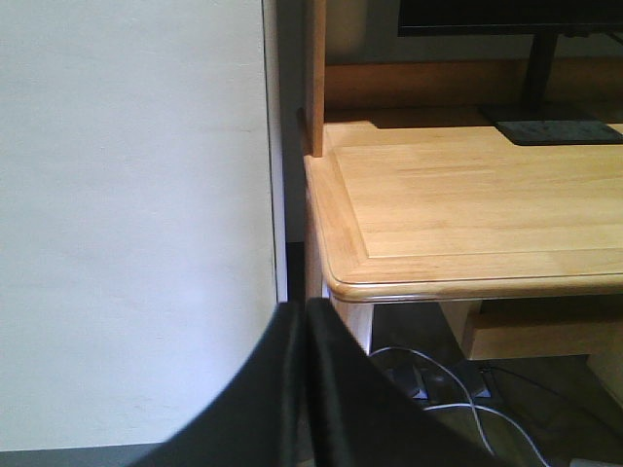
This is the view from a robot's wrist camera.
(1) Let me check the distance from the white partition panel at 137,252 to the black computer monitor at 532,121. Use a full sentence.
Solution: A straight line from the white partition panel at 137,252 to the black computer monitor at 532,121 would be 679 millimeters long.
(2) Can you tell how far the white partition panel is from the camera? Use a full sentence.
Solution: The white partition panel has a depth from the camera of 772 millimeters.
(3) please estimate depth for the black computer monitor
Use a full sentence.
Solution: The distance from the camera to the black computer monitor comes out to 804 millimeters.
